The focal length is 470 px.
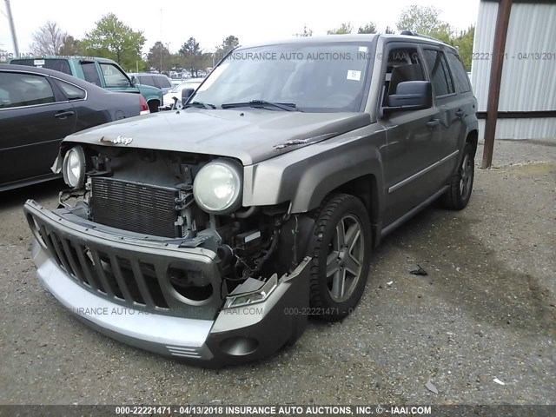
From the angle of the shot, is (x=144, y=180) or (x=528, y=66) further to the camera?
(x=528, y=66)

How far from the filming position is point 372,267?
3.91 meters

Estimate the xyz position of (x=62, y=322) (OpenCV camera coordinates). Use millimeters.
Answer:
(-1388, 734, 3043)

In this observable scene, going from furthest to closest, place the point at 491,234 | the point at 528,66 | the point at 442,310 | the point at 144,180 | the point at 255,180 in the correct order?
the point at 528,66
the point at 491,234
the point at 442,310
the point at 144,180
the point at 255,180

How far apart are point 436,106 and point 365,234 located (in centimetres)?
181

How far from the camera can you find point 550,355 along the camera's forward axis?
2732 millimetres

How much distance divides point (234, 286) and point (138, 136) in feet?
3.32

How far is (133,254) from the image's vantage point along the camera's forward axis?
2338 mm

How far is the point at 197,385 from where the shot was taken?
8.06 feet

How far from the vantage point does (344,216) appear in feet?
9.33

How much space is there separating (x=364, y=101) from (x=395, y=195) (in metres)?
0.77

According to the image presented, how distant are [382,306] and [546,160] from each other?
659cm

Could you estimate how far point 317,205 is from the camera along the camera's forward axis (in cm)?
252

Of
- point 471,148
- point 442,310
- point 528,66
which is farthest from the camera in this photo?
point 528,66

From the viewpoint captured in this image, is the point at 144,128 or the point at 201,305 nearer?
the point at 201,305

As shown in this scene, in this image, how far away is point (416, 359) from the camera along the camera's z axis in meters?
2.68

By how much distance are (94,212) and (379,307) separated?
197cm

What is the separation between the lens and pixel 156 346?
7.77ft

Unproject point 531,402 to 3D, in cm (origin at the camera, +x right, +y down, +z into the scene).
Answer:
(126, 96, 235)

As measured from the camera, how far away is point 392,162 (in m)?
3.45

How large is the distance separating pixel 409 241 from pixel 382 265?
2.25 feet

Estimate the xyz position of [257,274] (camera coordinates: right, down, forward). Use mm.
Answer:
(-112, 361, 2604)

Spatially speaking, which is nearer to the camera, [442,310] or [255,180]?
[255,180]
